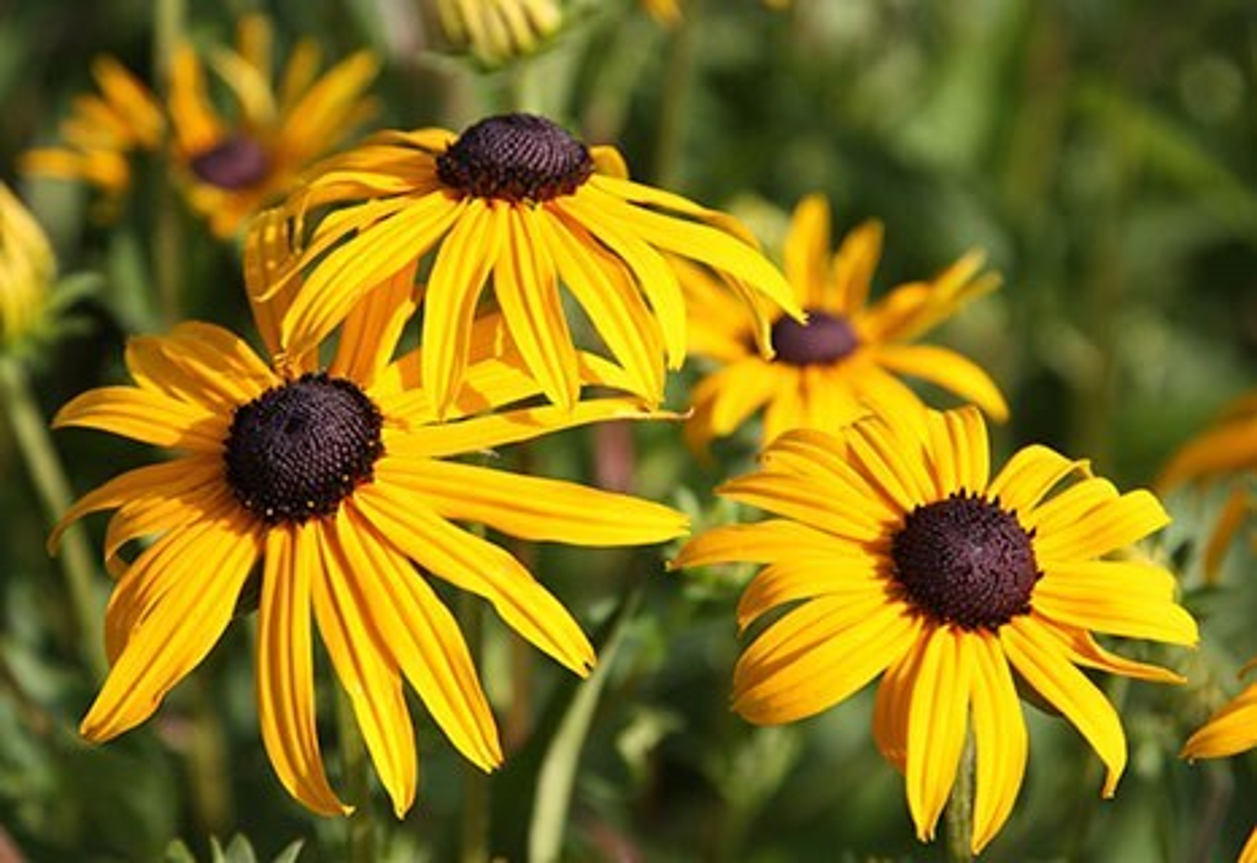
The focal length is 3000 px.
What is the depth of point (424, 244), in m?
0.32
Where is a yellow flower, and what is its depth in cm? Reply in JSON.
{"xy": [333, 529], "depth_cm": 31.2}
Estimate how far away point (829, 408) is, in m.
0.37
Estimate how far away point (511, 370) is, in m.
0.32
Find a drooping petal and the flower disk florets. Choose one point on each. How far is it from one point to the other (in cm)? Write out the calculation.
Drooping petal: pixel (532, 505), depth: about 31.1 cm
Flower disk florets: pixel (303, 449), depth: about 30.8 cm
Offset in the image plane: about 2.4 cm
Depth offset = 31.1 - 30.8 = 0.3 cm
Straight-line distance = sqrt(offset in the image plane^2 + depth offset^2) = sqrt(2.4^2 + 0.3^2) = 2.4 cm
